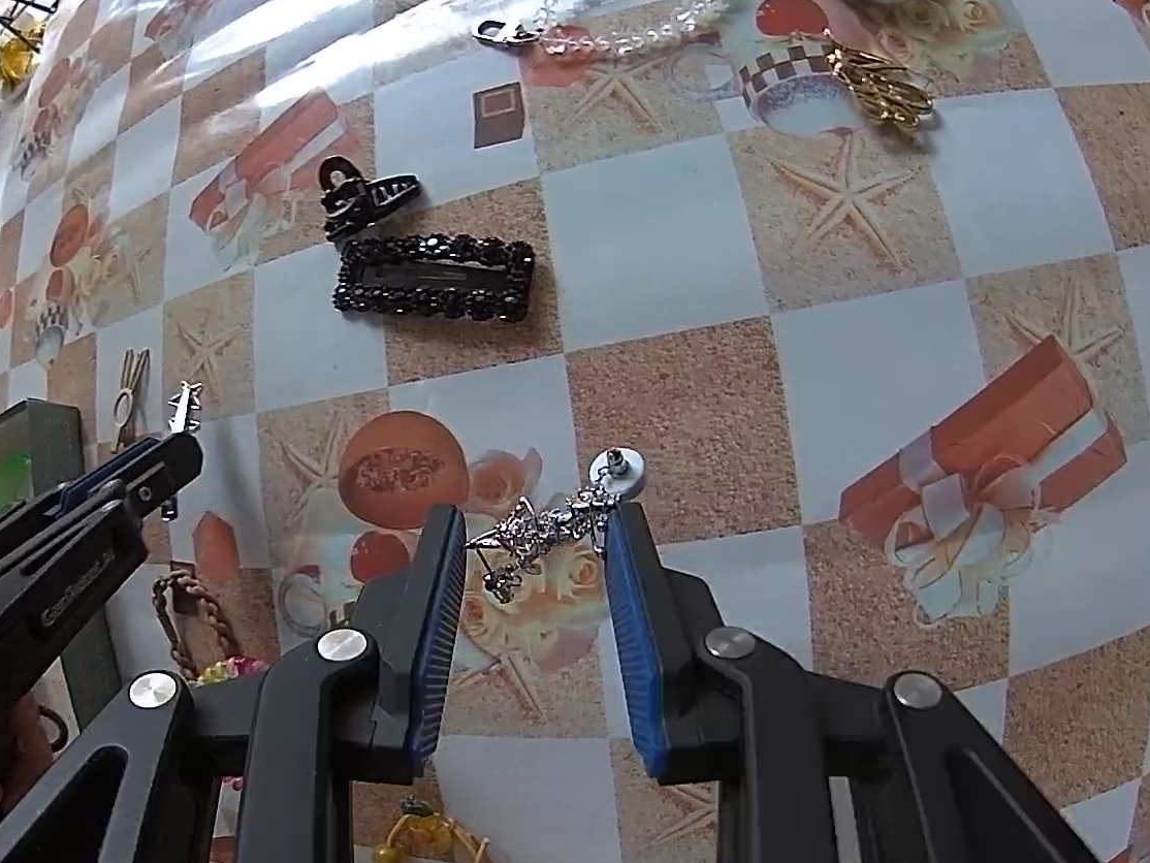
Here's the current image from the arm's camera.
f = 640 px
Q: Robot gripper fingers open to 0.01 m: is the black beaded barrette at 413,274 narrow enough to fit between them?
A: No.
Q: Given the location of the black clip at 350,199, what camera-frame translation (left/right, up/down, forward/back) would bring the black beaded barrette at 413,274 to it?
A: Left 0.024 m, up 0.028 m, back 0.002 m.
